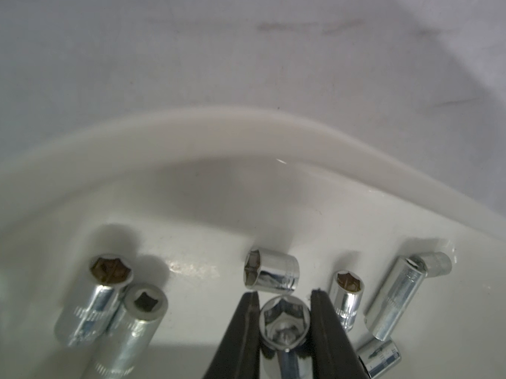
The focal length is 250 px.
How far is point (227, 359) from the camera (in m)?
0.07
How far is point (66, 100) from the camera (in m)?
0.07
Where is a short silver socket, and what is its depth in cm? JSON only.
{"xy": [348, 285], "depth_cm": 13.6}
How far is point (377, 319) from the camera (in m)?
0.16
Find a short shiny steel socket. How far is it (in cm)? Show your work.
Position in the image: (271, 274)
Edge pixels: (244, 267), (299, 275)
Size in the image = √((299 − 244)² + (275 − 267)²) = 56 px
True size ≈ 2.6 cm
Depth = focal length × true size / size in the image = 250 × 2.6 / 56 = 11.6 cm
